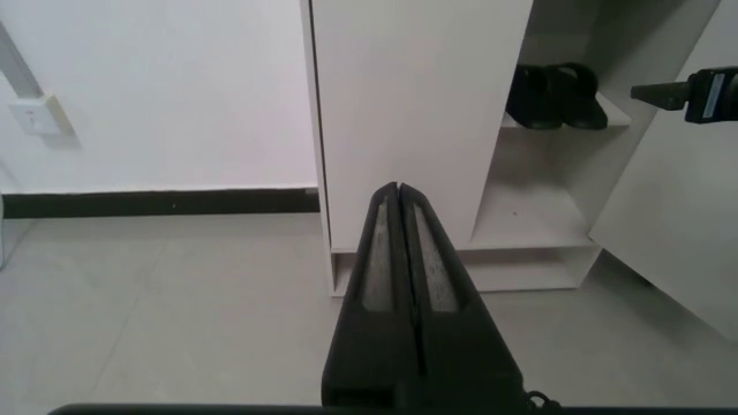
Q: Give the depth of pixel (x=30, y=171) relative to the camera. Answer in a sentence.
A: The picture puts pixel (x=30, y=171) at a depth of 726 mm.
Q: Give the depth of the grey floor at (x=173, y=311) relative to the camera. Answer in a sentence.
A: The picture puts the grey floor at (x=173, y=311) at a depth of 643 mm.
Q: Give the depth of pixel (x=412, y=72) relative to the camera. Answer in a sentence.
A: The picture puts pixel (x=412, y=72) at a depth of 426 mm.
Q: Give the depth of pixel (x=129, y=266) relative to the camera. Answer in a sentence.
A: The picture puts pixel (x=129, y=266) at a depth of 708 mm.
Q: Give the depth of pixel (x=517, y=152) relative to the camera. Answer in a sentence.
A: The picture puts pixel (x=517, y=152) at a depth of 756 mm.
